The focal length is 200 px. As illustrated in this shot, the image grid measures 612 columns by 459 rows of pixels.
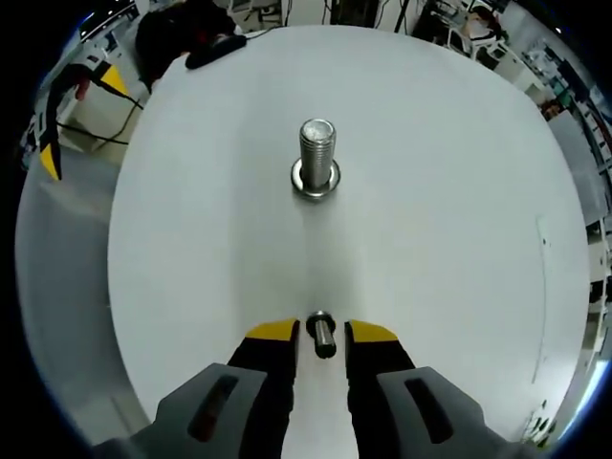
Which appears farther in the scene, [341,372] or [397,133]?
[397,133]

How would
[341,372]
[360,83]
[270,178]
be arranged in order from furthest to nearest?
[360,83]
[270,178]
[341,372]

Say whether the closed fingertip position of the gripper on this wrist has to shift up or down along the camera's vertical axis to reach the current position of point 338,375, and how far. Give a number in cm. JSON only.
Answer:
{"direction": "down", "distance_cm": 4.7}

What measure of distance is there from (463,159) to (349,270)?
184 mm

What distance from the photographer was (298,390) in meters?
0.125

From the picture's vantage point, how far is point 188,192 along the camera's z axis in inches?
6.24

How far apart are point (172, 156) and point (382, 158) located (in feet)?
0.700

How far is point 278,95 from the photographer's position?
0.184 m

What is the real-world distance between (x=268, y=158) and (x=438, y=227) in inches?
6.34

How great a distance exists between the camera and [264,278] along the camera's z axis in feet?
0.473

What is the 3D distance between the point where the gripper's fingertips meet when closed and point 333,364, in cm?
3.9

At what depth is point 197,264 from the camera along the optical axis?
145 millimetres

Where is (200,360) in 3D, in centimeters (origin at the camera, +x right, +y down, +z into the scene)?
(-9.5, 10.7, 12.8)

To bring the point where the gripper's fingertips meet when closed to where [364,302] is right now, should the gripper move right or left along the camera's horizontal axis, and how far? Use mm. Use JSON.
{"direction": "right", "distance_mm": 35}

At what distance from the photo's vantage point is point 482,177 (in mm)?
168

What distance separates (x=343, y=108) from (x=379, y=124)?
1.58 inches

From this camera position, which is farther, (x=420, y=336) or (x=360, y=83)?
(x=360, y=83)

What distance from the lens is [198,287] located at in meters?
0.142

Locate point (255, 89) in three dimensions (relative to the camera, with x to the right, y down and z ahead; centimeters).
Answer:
(-6.7, -17.0, 18.7)

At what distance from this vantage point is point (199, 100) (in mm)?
186

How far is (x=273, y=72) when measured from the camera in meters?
0.195

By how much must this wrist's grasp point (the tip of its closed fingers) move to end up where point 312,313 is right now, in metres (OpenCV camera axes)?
(-0.004, -0.005, 0.014)

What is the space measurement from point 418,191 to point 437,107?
0.147 m

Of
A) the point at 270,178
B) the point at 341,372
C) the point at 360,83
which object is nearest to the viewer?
the point at 341,372

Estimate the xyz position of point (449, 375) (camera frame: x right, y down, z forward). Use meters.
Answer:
(0.131, 0.135, 0.124)

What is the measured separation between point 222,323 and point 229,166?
0.436 ft

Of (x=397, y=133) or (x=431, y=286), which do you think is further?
(x=397, y=133)
